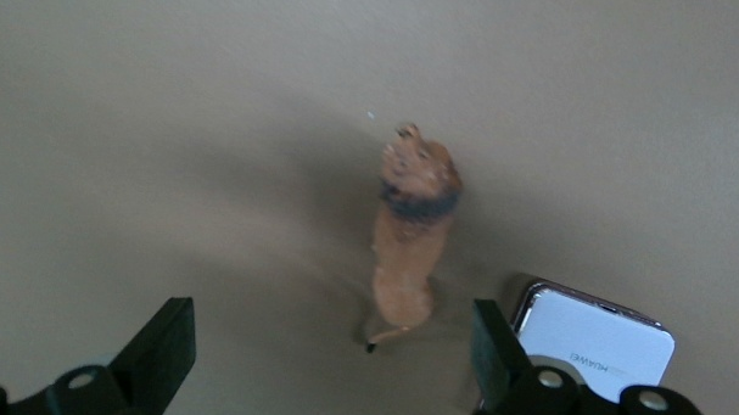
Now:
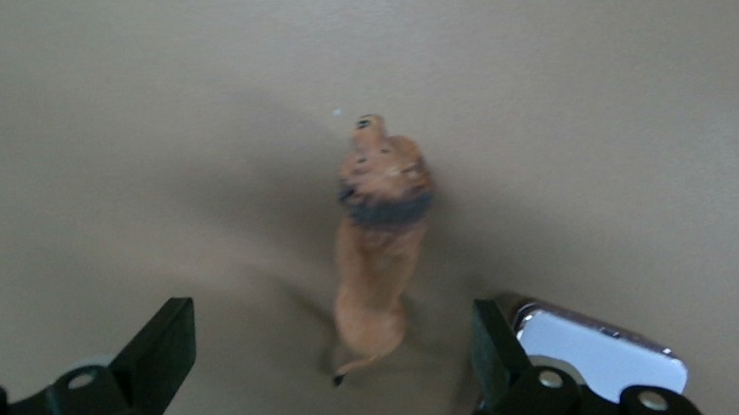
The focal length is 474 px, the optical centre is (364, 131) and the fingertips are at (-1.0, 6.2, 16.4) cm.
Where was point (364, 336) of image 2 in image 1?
[399, 310]
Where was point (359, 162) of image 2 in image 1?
[400, 165]
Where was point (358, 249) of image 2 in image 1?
[396, 238]
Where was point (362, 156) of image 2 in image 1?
[402, 160]
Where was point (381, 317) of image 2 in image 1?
[414, 294]
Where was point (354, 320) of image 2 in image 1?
[391, 297]
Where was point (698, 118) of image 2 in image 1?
[691, 121]
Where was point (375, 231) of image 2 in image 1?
[411, 223]
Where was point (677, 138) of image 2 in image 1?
[672, 138]
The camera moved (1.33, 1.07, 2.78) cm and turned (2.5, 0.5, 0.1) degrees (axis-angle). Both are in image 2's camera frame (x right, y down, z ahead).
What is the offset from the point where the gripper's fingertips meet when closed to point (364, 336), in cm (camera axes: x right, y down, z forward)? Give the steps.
In image 1: (399, 310)
Lens distortion: small
With the camera's turn undone = (399, 310) rotated by (-2.5, -0.5, -0.1) degrees = (396, 334)
Disparity in x = 396 - 364 = 32 px
Pixels from centre = 396 - 364 = 32 px
Depth = (focal length × move right - pixels from centre × move ahead) / disparity = (474 × 1.33 - 32 × 2.78) / 32 = (630.42 - 88.96) / 32 = 541.46 / 32 = 16.9 cm
Right of the camera = (x - centre x) × depth / focal length = (364 - 364) × 16.9 / 474 = 0.0 cm
Down from the camera = (y - centre y) × depth / focal length = (336 - 131) × 16.9 / 474 = 7.3 cm
Offset = (right, down, depth) - fingertips = (0.0, 7.3, 16.9) - (-1.0, 6.2, 16.4) = (1.0, 1.1, 0.5) cm
Between the fingers? maybe
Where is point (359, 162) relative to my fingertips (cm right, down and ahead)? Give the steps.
In image 1: (400, 165)
Lens distortion: small
With the camera's turn undone = (400, 165) rotated by (-2.5, -0.5, -0.1) degrees = (396, 186)
Disparity in x = 396 - 359 = 37 px
Pixels from centre = 396 - 364 = 32 px
Depth = (focal length × move right - pixels from centre × move ahead) / disparity = (474 × 1.33 - 32 × 2.78) / 37 = (630.42 - 88.96) / 37 = 541.46 / 37 = 14.6 cm
Right of the camera = (x - centre x) × depth / focal length = (359 - 364) × 14.6 / 474 = -0.2 cm
Down from the camera = (y - centre y) × depth / focal length = (162 - 131) × 14.6 / 474 = 1.0 cm
Offset = (right, down, depth) - fingertips = (-0.2, 1.0, 14.6) - (-1.0, 6.2, 16.4) = (0.8, -5.2, -1.8) cm
Between the fingers? no
